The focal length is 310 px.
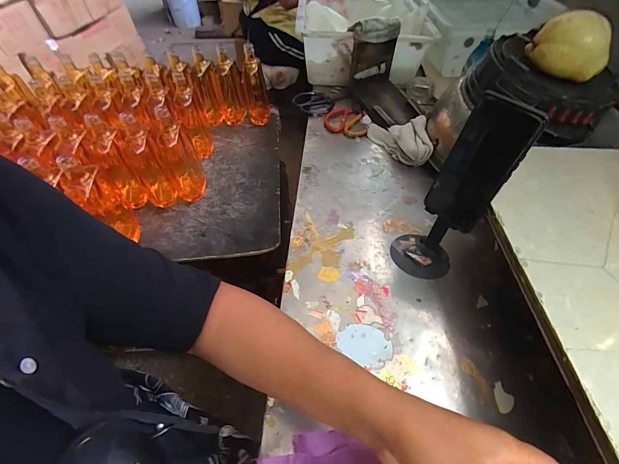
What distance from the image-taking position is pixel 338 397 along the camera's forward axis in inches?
9.45

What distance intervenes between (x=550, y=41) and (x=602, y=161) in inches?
7.53

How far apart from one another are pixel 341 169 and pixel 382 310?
0.320 meters

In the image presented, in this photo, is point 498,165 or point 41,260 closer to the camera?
point 41,260

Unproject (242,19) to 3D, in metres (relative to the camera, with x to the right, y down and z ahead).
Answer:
(-0.306, -0.967, 1.402)

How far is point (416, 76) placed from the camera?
33.23 inches

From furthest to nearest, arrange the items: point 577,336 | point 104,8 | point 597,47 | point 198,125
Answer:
point 104,8 > point 198,125 > point 597,47 > point 577,336

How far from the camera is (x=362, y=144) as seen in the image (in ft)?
2.309

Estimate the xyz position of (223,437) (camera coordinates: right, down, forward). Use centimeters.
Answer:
(-11.7, 28.1, 42.1)

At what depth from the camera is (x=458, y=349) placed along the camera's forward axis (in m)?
0.393

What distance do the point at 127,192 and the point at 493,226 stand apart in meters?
0.681

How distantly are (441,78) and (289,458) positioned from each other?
999 mm

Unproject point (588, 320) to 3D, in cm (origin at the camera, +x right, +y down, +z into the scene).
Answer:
(26.3, 8.3, 29.0)

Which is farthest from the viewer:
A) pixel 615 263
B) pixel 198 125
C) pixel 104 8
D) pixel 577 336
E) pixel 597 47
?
pixel 104 8

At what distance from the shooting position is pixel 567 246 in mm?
345

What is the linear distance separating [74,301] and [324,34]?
30.23 inches

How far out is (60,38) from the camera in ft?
4.927

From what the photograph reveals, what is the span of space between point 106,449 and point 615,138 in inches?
31.57

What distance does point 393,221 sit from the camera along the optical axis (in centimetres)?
54.7

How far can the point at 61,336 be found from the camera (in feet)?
0.620

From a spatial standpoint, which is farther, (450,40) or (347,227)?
(450,40)

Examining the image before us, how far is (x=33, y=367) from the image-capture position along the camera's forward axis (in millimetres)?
165

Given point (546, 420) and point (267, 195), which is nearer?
point (546, 420)
